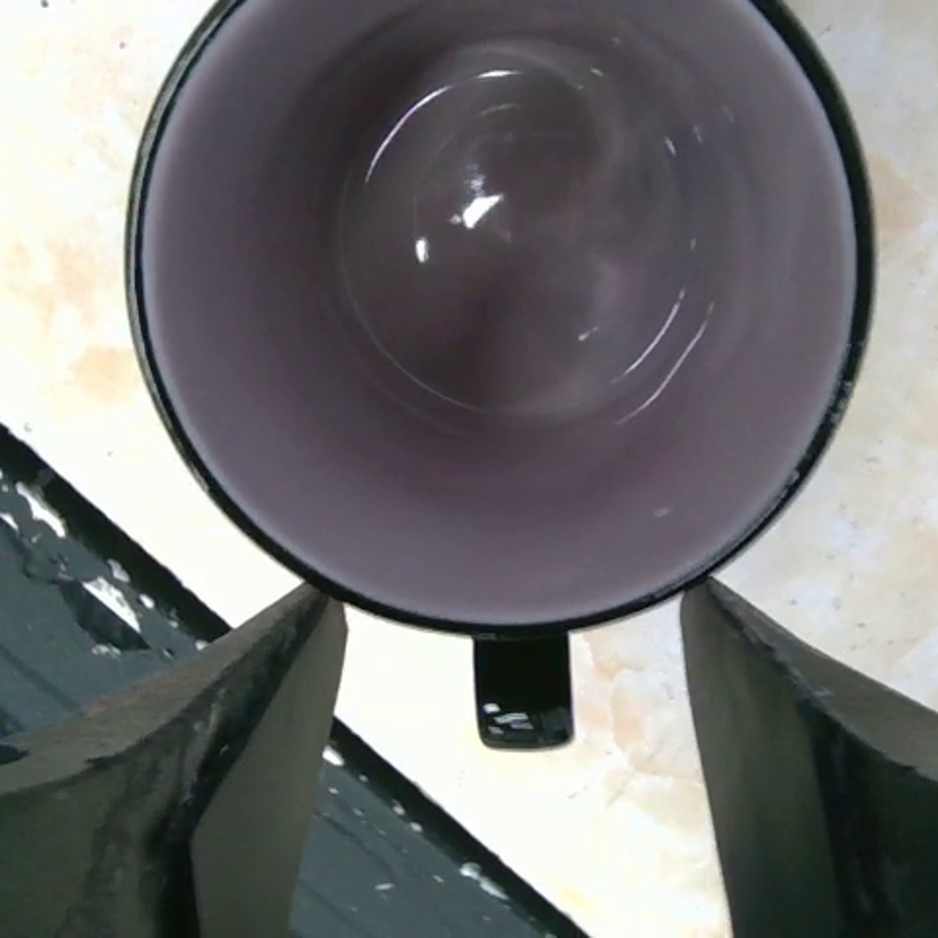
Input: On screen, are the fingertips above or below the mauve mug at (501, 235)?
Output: below
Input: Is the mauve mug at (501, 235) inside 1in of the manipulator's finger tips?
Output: no
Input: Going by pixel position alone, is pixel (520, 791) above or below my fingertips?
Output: below
